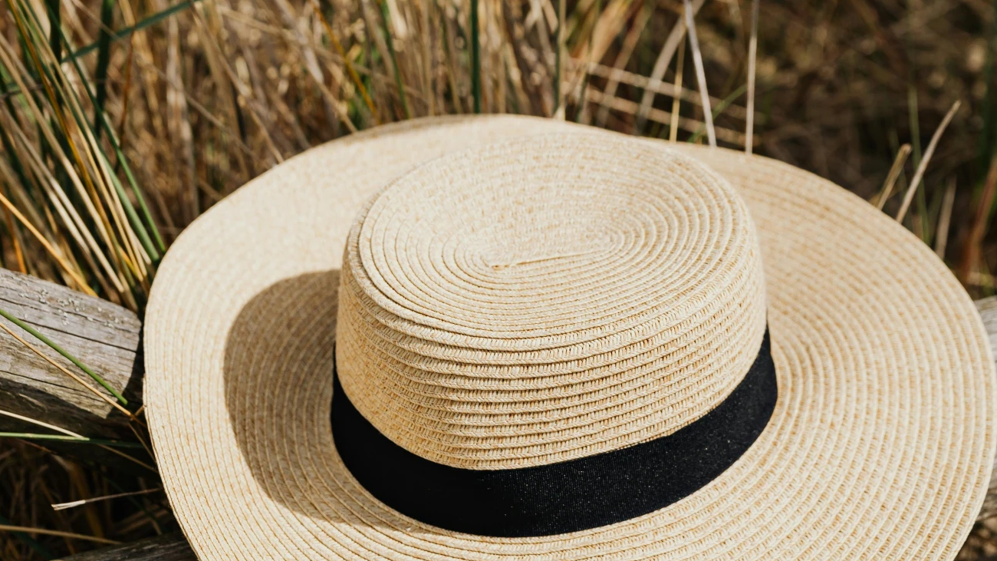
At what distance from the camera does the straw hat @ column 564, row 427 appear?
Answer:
81.9 centimeters
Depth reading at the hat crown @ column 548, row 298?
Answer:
83.1 centimeters
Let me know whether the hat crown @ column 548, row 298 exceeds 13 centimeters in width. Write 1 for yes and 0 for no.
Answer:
1
